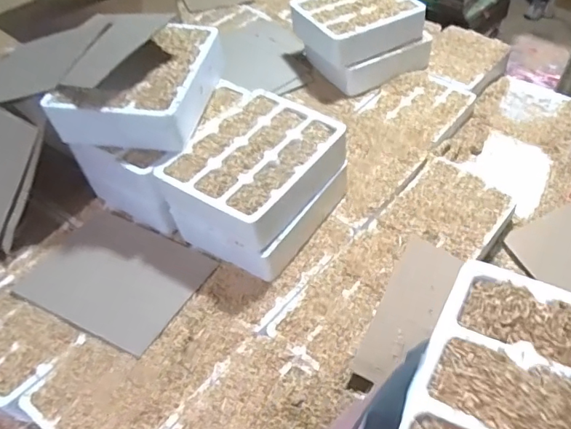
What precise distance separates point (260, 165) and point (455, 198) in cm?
35.1

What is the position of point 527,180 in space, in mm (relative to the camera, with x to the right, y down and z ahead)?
(507, -74, 934)

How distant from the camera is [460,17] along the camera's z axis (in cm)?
164.7

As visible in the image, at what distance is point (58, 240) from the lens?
2.843ft

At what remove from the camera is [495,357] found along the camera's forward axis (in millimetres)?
309

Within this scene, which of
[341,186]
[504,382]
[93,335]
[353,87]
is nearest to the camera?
[504,382]

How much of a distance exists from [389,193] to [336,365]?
1.106 ft

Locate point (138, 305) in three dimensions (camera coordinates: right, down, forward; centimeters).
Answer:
(-21.2, 13.9, 80.3)

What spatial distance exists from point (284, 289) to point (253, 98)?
323 mm

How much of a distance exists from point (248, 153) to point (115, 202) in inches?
11.07

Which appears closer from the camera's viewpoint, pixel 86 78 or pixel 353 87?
pixel 86 78

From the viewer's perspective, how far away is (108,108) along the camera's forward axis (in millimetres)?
748

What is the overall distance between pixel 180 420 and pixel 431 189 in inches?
21.33

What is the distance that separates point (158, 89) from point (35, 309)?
359 millimetres

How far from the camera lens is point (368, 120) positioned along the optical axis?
1002 mm

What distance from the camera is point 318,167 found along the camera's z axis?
75.4cm

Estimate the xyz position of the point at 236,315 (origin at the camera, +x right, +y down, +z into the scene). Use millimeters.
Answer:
(-65, 149, 742)

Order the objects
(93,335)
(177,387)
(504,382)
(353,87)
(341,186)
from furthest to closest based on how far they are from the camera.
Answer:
(353,87), (341,186), (93,335), (177,387), (504,382)

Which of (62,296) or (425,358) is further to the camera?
(62,296)

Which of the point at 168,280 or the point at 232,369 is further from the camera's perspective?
the point at 168,280

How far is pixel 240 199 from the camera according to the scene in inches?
27.89

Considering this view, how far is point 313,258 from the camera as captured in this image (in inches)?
31.18

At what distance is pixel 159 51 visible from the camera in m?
0.814
